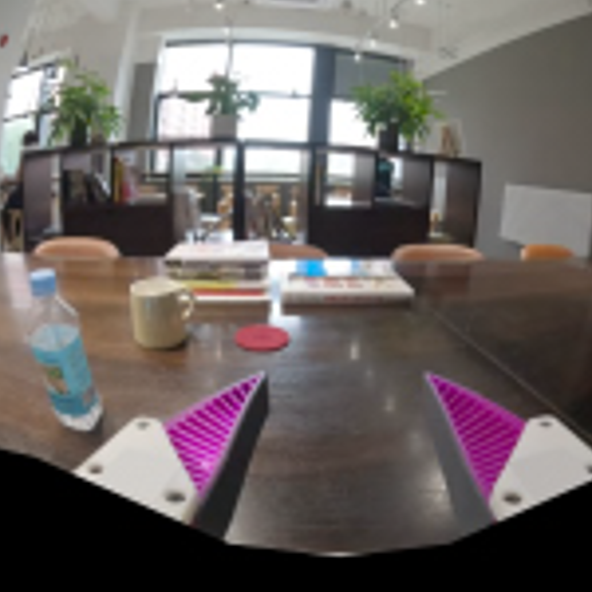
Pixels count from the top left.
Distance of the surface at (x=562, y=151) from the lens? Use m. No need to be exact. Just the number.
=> 2.6
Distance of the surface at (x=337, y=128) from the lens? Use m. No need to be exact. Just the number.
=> 5.8
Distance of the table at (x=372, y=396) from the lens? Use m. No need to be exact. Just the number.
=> 0.4
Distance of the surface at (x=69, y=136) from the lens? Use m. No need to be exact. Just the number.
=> 1.6
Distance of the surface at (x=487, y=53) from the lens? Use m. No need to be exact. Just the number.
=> 3.5
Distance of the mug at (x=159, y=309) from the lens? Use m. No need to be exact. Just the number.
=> 0.5
